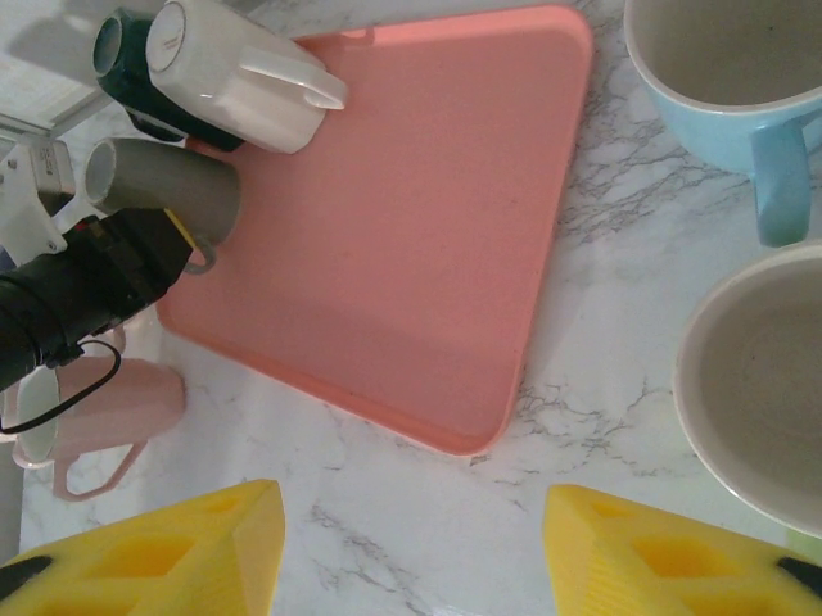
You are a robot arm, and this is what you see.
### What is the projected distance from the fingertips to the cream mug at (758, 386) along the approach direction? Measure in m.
~0.123 meters.

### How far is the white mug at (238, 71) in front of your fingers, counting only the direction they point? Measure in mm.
~297 millimeters.

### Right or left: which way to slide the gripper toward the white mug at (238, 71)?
Left.

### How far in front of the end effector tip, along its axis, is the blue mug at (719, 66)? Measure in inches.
~8.0 inches.

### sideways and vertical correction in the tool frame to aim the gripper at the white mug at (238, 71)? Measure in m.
0.118 meters to the left, 0.078 meters up.

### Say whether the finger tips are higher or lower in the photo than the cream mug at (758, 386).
Lower.

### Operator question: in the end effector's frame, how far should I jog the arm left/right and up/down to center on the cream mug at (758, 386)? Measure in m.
0.155 meters to the right, 0.053 meters down.

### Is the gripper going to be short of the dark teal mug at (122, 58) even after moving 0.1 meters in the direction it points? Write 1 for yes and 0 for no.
1

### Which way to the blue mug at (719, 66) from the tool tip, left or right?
Right.

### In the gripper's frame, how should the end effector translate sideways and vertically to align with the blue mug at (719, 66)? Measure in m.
0.148 meters to the right, 0.079 meters up.

